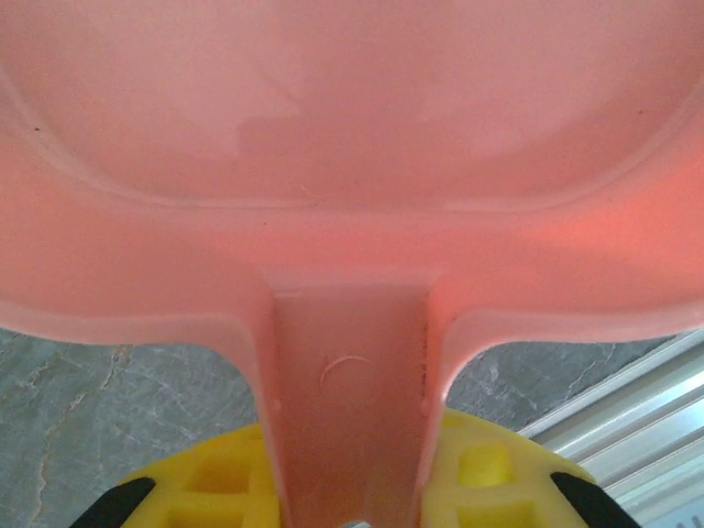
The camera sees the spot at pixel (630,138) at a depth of 7.3 cm.
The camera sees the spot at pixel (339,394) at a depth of 6.6 cm.
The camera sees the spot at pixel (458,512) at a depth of 5.9 cm.
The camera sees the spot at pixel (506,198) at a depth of 7.7 cm.
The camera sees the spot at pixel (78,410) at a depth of 25.5 cm.
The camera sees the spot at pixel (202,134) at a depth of 7.7 cm.
